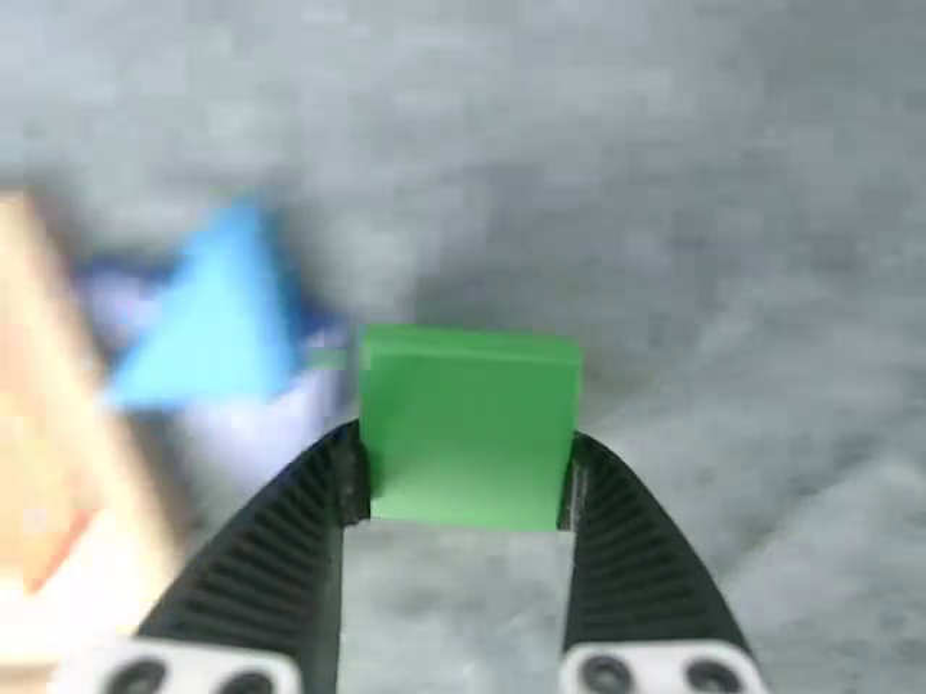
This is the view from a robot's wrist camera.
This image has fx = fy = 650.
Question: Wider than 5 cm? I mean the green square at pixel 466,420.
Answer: no

